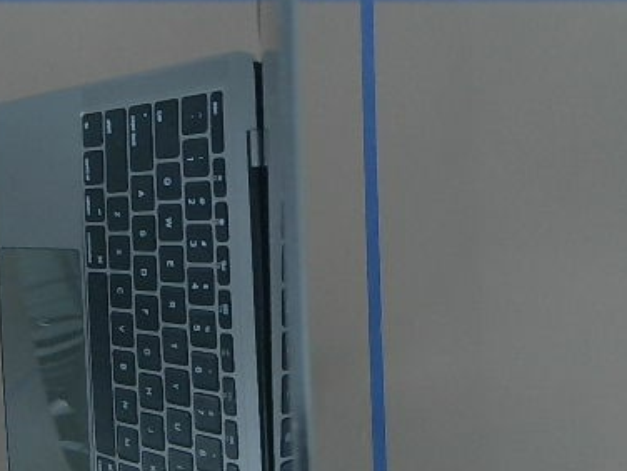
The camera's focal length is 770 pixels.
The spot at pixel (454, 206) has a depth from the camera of 552 millimetres.
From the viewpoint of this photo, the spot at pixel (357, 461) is 529 millimetres away.
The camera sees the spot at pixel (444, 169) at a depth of 553 millimetres.
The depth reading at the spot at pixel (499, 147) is 559 millimetres.
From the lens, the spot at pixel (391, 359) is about 538 millimetres away.
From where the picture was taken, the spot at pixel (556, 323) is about 556 millimetres away.
